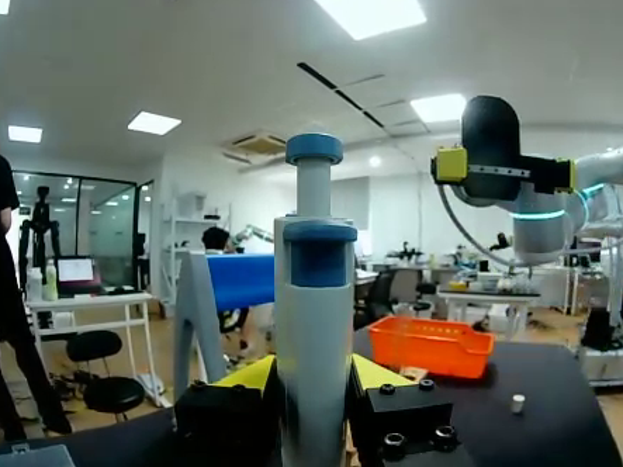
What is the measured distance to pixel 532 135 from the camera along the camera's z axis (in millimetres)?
3007

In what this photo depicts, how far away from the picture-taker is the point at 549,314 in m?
3.368

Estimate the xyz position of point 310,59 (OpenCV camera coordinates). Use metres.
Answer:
(-0.011, -1.513, 2.285)

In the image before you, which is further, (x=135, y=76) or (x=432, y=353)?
(x=135, y=76)

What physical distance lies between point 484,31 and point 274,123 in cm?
269.5

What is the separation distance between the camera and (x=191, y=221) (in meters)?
4.565

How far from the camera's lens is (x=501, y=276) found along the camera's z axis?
1.786m

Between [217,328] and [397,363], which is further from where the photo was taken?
[397,363]

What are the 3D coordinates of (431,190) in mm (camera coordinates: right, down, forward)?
(2179, -797, 5124)

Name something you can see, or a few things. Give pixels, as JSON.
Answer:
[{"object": "pipette", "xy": [314, 359]}]

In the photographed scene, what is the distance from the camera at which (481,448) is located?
0.938ft

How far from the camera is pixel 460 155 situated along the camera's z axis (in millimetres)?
195

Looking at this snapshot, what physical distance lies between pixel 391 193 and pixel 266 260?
17.984ft

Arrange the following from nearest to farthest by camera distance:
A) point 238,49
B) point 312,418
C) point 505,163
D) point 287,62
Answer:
point 312,418 → point 505,163 → point 238,49 → point 287,62

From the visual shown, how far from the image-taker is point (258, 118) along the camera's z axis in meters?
3.503

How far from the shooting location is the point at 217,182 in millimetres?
5266

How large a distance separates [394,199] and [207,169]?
3529 mm

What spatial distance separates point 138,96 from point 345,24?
2.281 metres
